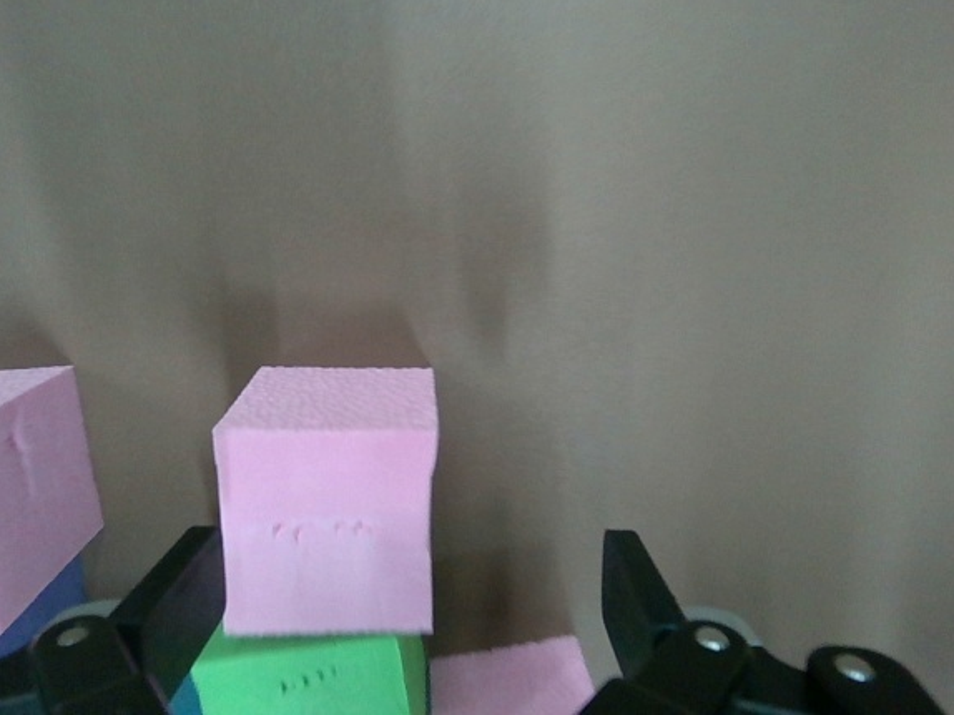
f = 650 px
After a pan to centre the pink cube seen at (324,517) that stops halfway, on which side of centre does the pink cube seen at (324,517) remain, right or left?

left

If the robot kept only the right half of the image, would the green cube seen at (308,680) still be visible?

no

